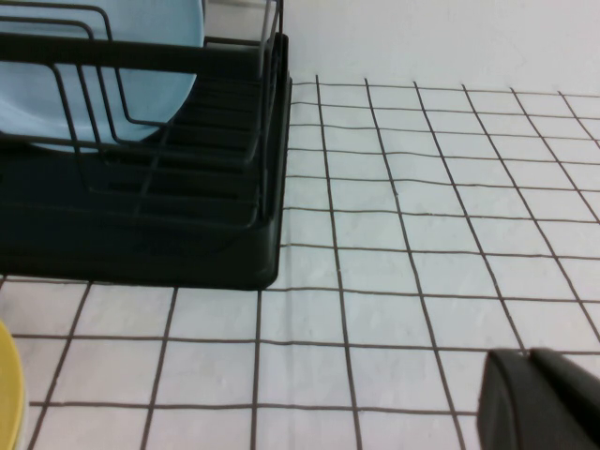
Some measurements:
What's the depth to the surface at x=147, y=220? No need to be exact.
Answer: About 346 millimeters.
What's the depth to the surface at x=108, y=306? No need to be exact.
Answer: About 347 millimeters.
What's the depth to the rack at pixel x=188, y=235? No need to be exact.
Answer: About 348 millimeters.
What's the depth to the surface at x=543, y=172? No need to be exact.
Answer: About 500 millimeters.
